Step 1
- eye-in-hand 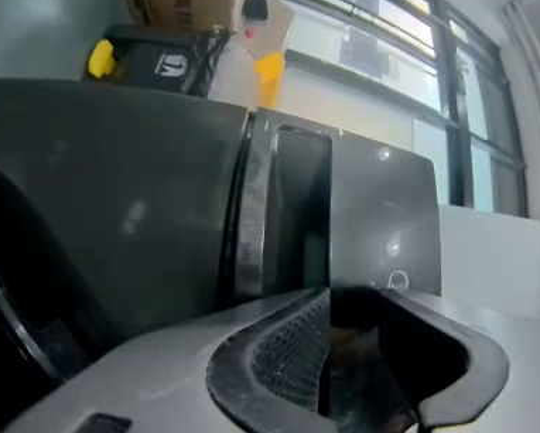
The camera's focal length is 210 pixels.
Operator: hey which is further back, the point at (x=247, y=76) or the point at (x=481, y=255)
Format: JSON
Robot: {"value": "point at (x=481, y=255)"}
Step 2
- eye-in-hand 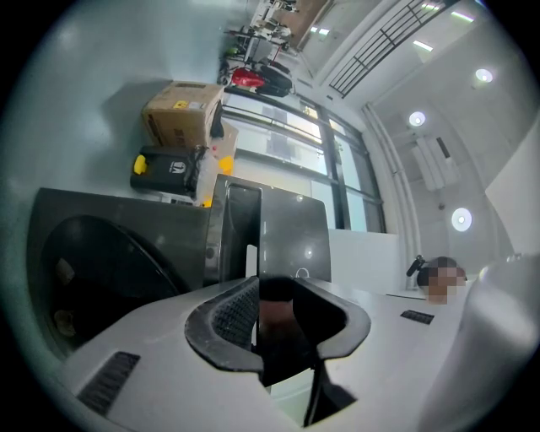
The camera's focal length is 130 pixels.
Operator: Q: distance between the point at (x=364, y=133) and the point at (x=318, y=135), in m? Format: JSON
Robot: {"value_m": 2.81}
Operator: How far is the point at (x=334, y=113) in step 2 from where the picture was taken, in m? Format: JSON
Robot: {"value_m": 3.23}
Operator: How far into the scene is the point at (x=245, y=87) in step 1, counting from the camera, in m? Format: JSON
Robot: {"value_m": 0.68}
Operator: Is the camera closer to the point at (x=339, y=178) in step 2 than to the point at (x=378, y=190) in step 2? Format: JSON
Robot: {"value": true}
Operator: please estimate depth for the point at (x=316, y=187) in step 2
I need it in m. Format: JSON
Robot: {"value_m": 2.14}
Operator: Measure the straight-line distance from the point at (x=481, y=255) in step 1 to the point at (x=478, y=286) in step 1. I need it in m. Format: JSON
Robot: {"value_m": 0.27}
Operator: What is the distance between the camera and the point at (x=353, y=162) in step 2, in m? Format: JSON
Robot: {"value_m": 3.01}
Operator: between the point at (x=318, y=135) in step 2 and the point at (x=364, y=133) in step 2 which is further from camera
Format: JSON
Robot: {"value": "point at (x=364, y=133) in step 2"}
